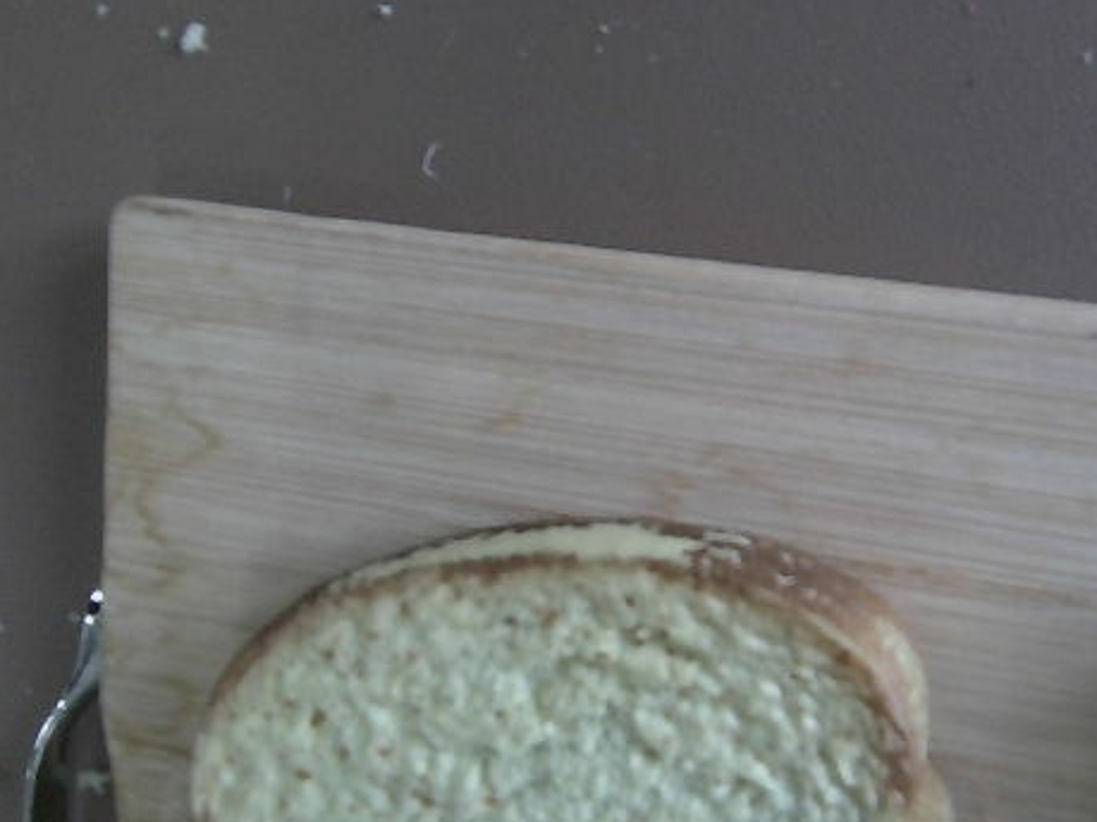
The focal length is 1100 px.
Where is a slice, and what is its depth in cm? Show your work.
Pixel: (560, 792)
Edges: (192, 773), (938, 773)
Span in pixels = 938 − 192 = 746 px
True span ≈ 10.5 cm
Distance = focal length × true span / span in pixels = 1100 × 10.5 / 746 = 15.5 cm
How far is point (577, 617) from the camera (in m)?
0.15
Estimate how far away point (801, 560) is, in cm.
14.6
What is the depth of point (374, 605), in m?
0.15
